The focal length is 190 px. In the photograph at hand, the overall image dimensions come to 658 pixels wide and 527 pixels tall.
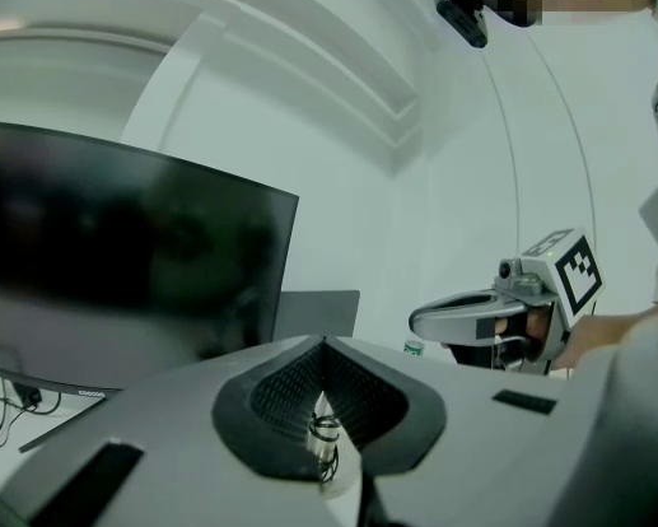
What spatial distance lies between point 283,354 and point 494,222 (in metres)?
0.878

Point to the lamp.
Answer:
[325, 435]

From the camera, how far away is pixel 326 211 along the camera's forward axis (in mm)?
637

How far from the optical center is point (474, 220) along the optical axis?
0.670m

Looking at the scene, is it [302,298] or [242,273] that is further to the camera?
[302,298]

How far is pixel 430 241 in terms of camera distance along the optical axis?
78.8 centimetres

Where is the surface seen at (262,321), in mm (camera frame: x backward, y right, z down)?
(-317, -113, 102)

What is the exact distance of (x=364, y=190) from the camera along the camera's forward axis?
749mm

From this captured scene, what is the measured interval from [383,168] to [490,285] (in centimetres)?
67.7

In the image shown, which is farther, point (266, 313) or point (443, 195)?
point (443, 195)

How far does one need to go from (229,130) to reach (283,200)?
32.0cm

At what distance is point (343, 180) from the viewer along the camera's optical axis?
0.668 meters

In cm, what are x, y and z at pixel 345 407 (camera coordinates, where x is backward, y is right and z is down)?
(-8.8, 0.9, 7.5)

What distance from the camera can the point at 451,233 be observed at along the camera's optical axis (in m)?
0.733

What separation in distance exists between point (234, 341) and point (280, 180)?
0.437 meters

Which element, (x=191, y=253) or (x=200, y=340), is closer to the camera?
(x=191, y=253)

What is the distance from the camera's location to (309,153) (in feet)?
1.840

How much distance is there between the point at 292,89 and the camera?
47.6 centimetres
